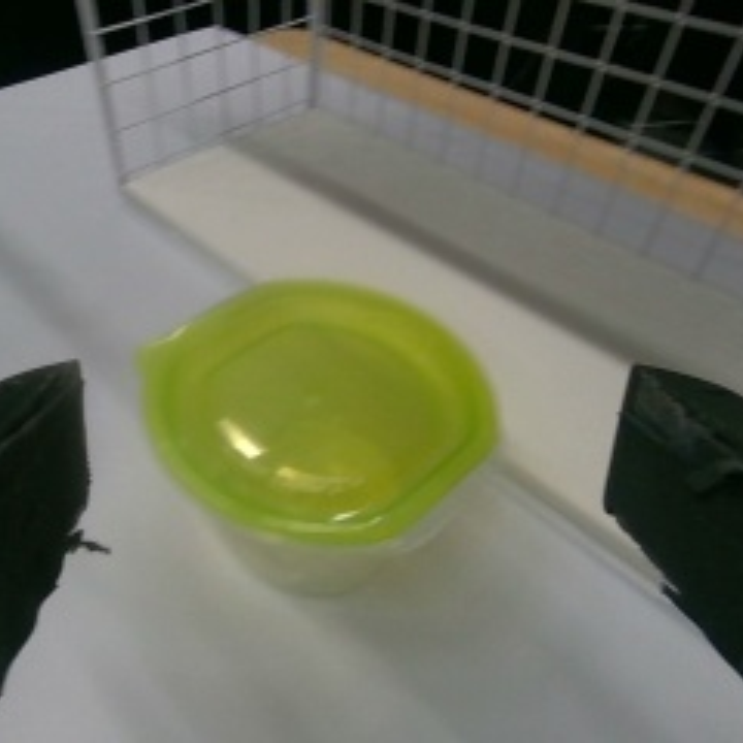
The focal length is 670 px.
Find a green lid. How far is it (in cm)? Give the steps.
Location: (320, 410)
Edge pixels: (147, 413), (493, 413)
Size in pixels = 493 - 147 = 346 px
True size: about 10.3 cm
Depth = focal length * true size / size in pixels = 670 * 10.3 / 346 = 19.9 cm
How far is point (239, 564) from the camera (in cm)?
23.3
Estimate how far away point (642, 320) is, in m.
0.298
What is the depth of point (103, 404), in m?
0.288
